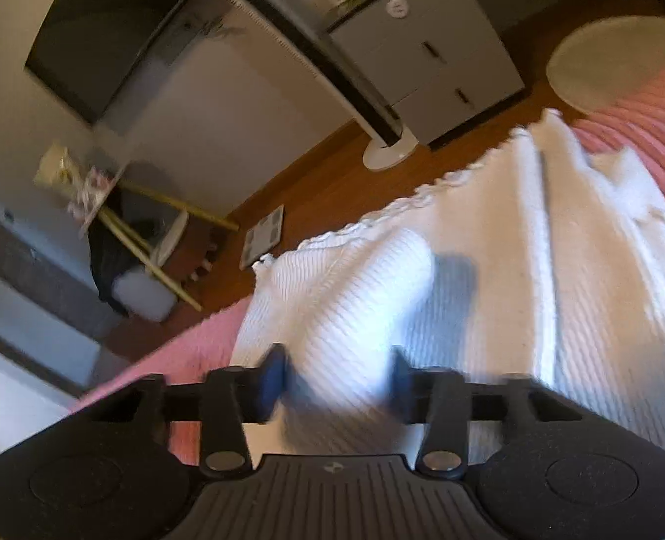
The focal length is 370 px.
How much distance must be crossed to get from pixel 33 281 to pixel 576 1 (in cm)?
384.8

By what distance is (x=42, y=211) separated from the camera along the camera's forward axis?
1.798 meters

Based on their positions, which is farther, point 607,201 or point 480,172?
point 480,172

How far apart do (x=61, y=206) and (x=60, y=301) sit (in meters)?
1.126

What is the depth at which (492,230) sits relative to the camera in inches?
6.17

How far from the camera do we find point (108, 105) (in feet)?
4.370

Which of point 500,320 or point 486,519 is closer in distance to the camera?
point 486,519

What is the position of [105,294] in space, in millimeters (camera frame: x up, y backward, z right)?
(-135, -1779, -1267)

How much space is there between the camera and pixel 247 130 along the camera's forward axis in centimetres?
157.0

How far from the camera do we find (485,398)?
0.080 meters

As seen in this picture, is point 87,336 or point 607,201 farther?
point 87,336

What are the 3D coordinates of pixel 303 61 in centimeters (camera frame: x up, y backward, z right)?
(67.5, -106.3, -9.6)

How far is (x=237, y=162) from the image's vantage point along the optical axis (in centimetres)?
169.2

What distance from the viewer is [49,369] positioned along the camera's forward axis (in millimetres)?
2435

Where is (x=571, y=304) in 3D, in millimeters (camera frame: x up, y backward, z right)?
(-13, -115, 87)

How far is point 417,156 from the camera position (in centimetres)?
118.1

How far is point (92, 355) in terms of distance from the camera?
2803 millimetres

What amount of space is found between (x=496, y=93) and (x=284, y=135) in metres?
0.969

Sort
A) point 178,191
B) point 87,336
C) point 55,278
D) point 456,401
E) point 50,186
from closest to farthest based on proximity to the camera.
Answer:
point 456,401 → point 50,186 → point 178,191 → point 55,278 → point 87,336

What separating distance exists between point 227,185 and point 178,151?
1.019 ft

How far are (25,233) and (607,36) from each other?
3.319m

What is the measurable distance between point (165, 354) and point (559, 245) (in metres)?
0.466

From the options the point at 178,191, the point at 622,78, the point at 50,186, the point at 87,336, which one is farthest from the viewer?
the point at 87,336
